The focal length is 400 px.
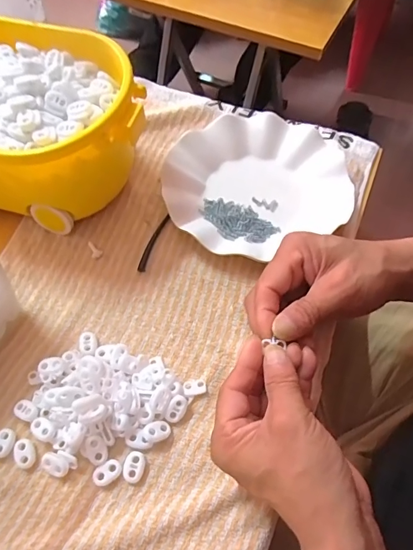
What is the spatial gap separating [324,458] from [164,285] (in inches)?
8.48

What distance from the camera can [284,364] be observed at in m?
0.269

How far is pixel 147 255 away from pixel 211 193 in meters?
0.098

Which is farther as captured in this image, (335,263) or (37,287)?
(37,287)

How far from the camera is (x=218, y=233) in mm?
397

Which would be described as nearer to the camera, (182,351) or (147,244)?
(182,351)

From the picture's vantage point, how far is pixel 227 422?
0.254m

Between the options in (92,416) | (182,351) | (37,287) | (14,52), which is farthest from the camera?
(14,52)

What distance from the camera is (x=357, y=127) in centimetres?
127.6

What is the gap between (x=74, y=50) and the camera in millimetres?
413

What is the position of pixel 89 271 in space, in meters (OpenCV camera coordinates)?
(-0.111, -0.001, 0.385)

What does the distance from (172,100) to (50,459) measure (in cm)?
42.7

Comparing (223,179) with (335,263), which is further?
(223,179)

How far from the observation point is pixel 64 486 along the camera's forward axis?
0.931ft

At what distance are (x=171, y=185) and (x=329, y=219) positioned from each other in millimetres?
158

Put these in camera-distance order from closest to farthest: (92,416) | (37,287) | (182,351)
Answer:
(92,416), (182,351), (37,287)

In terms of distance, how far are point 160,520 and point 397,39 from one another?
156.8 cm

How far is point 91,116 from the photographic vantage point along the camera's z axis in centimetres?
36.8

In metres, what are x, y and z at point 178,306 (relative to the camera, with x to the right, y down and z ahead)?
(-0.026, 0.032, 0.369)

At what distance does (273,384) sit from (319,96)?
1.318 metres

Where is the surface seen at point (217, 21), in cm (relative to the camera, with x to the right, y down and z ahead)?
(1.5, -34.9, 62.8)

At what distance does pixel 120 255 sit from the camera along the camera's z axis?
39.5 cm

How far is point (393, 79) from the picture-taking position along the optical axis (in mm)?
1405
